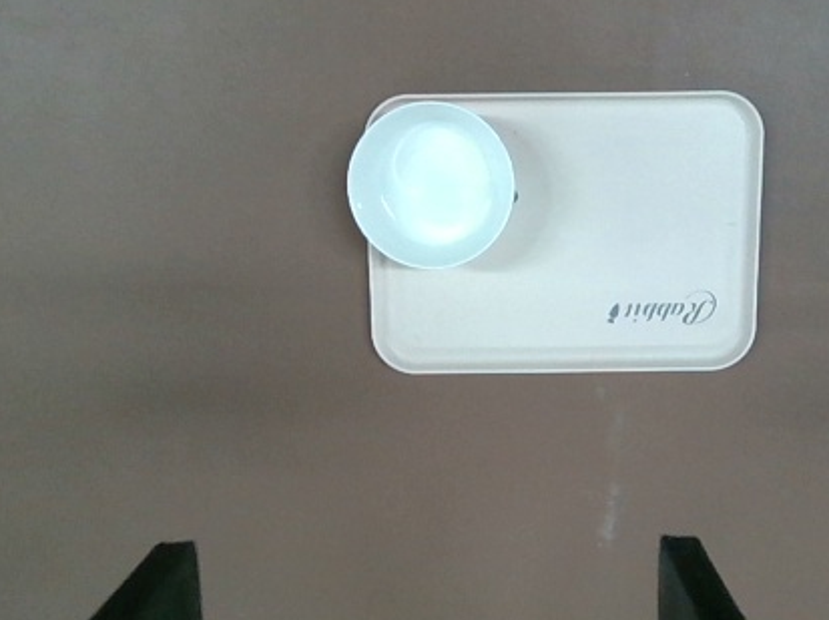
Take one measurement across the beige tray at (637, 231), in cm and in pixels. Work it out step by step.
Real size ≈ 21.8 cm
Edge pixels: (564, 95), (568, 370)
Apparent size = √((568 − 564)² + (370 − 95)²) = 275 px
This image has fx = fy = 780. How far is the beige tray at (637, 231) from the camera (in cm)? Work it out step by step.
Depth = focal length × real size ÷ apparent size = 780 × 21.8 ÷ 275 = 61.8 cm
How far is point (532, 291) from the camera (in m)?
0.62
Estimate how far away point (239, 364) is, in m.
0.63
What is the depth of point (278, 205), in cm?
61.1
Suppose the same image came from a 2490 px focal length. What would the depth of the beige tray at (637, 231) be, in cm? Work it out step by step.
Depth = focal length × real size ÷ apparent size = 2490 × 21.8 ÷ 275 = 197.4 cm
